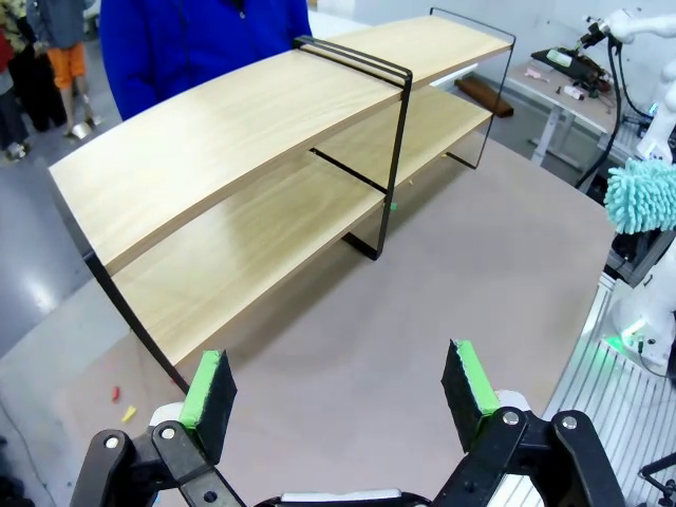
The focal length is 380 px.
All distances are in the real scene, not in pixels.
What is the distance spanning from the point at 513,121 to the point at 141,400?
9.671 feet

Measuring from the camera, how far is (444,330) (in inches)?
24.52

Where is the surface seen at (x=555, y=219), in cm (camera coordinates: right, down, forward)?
(51.9, -9.5, 81.5)

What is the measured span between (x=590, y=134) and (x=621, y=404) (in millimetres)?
2651

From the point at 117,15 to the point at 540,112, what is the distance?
3.17 metres

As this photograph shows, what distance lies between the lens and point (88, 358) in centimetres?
62.9

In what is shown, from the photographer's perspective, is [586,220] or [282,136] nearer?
[282,136]

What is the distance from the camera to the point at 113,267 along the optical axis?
26.7 cm

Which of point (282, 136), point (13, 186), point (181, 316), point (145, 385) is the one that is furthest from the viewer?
point (13, 186)

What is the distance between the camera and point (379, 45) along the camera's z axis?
0.55 metres

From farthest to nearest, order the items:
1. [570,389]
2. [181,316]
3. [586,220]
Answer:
[586,220] > [570,389] > [181,316]

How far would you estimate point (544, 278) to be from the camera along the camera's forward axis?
2.301ft

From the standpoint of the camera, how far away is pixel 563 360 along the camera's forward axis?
58.8cm

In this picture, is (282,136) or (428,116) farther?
(428,116)

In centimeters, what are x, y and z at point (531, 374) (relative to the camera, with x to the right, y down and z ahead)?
(32.7, 19.5, 57.1)

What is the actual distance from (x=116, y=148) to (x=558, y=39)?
307.2 cm

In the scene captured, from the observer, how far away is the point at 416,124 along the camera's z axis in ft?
2.39

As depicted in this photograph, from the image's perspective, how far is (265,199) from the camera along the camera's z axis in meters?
0.57

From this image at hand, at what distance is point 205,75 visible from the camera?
0.70 metres

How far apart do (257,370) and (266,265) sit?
0.18 meters

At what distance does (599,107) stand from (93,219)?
2.08 meters

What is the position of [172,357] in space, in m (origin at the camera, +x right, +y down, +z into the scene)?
(-0.188, 0.112, 0.400)

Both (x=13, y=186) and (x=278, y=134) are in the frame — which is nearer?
(x=278, y=134)
